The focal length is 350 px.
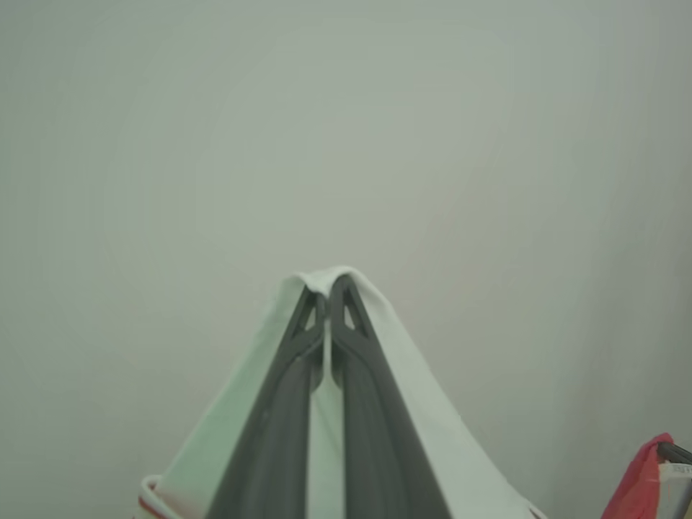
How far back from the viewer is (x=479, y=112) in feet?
1.721

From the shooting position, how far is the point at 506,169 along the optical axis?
556mm

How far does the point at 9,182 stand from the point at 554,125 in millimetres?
714

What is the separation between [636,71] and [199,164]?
2.372 feet

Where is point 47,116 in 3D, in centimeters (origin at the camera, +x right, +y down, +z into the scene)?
(-30.7, -14.9, 33.5)

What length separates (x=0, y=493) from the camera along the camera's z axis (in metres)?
0.297

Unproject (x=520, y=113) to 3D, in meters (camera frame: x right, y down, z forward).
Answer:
(0.263, -0.221, 0.547)

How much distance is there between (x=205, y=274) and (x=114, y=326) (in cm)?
10.4

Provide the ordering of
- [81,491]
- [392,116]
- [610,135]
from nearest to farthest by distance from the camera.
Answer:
[81,491] → [392,116] → [610,135]

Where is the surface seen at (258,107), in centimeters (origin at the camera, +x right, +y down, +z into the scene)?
(-10.4, -18.1, 41.5)

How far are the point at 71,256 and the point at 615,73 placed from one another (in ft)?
2.683

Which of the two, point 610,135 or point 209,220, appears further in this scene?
point 610,135

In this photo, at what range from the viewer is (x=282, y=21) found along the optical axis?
0.416 metres

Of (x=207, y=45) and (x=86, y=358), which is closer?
(x=86, y=358)

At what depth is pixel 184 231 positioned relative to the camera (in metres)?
0.362

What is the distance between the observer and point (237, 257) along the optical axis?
1.280 feet

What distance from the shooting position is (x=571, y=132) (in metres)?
0.584

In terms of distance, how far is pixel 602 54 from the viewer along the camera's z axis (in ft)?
1.903

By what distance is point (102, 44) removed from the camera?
35.3cm

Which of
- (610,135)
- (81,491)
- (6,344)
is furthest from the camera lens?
(610,135)

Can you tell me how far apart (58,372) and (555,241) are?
2.359ft

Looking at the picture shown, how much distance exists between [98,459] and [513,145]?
684mm

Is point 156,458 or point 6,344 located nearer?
point 6,344
